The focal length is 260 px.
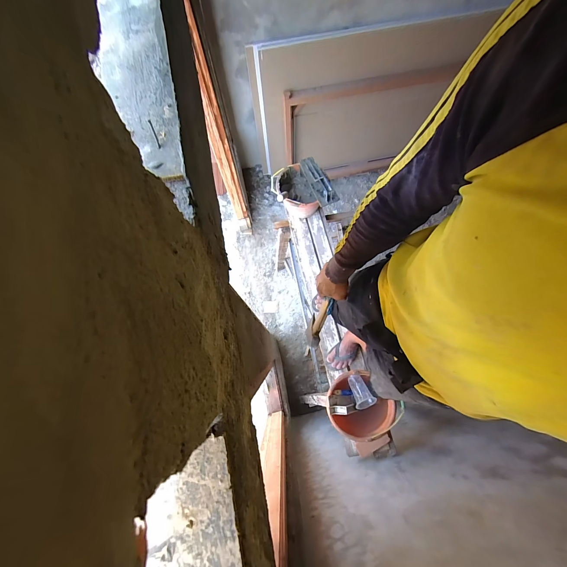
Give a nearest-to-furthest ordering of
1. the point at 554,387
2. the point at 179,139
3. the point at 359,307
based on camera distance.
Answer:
the point at 554,387 → the point at 179,139 → the point at 359,307

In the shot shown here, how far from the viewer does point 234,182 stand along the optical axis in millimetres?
2019

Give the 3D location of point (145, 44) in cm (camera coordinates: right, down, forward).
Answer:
(-17.1, -29.6, 32.0)

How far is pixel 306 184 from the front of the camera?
142.3cm

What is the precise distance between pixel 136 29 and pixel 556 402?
1.912 ft

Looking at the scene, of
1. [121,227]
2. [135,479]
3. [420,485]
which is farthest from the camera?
[420,485]

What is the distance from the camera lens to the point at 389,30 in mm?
1794

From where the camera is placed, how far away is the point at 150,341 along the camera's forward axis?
0.122 m

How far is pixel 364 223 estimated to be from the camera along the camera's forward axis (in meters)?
0.448

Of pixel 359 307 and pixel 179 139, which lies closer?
pixel 179 139

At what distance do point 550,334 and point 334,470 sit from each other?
131.1cm

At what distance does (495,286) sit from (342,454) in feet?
4.711

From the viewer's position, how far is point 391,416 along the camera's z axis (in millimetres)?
1072

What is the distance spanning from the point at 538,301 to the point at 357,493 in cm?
112.3

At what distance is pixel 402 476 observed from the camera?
102.4 cm

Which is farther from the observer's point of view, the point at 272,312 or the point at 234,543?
the point at 272,312

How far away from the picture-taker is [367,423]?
106.4cm

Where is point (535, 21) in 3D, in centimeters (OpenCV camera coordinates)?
(14.7, -15.3, 15.1)

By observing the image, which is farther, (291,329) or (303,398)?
(291,329)

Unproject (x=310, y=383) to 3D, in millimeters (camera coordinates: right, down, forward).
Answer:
(245, 920, 2380)

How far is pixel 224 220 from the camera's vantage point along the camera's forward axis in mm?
2727

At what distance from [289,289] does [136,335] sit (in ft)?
8.179

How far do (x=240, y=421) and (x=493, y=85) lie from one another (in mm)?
366
